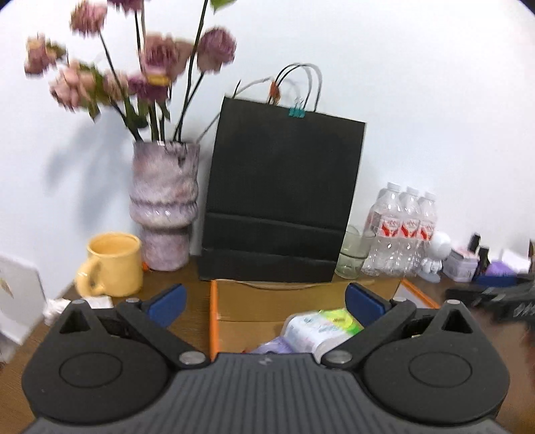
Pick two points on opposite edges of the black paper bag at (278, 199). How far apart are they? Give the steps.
Real size ≈ 24.7 cm
Edge pixels: (208, 187), (349, 211)
Apparent size = √((349 - 208)² + (211 - 187)²) = 143 px
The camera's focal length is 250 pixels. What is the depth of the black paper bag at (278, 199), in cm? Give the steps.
Distance = focal length × real size / apparent size = 250 × 24.7 / 143 = 43.2 cm
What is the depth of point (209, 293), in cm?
40.7
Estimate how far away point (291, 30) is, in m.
0.417
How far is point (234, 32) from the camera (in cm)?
41.0
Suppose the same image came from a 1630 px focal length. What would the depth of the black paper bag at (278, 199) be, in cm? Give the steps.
Distance = focal length × real size / apparent size = 1630 × 24.7 / 143 = 281.5 cm
